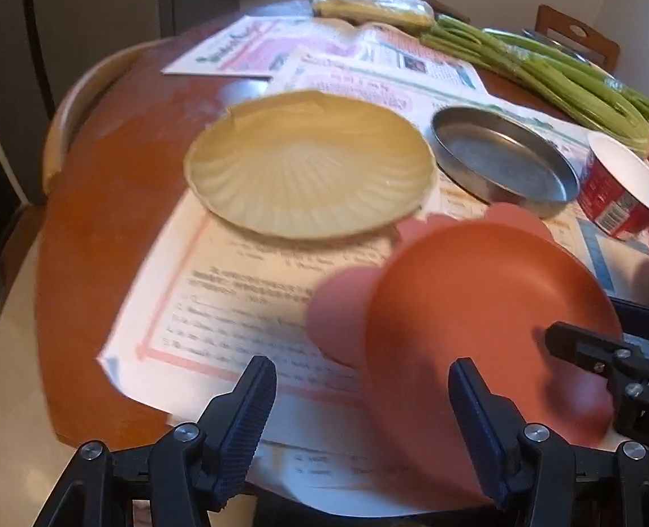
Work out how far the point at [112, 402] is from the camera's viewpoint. roughly 12.7 cm
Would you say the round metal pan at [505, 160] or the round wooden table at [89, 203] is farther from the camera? the round metal pan
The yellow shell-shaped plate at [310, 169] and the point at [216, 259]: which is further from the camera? the yellow shell-shaped plate at [310, 169]
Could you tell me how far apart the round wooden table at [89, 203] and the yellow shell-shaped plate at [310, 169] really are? roughly 15.4 cm
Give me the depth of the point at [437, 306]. roughly 16.4 cm
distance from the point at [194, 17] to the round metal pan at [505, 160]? roughly 100.3 cm
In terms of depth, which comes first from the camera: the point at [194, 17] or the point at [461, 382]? the point at [461, 382]
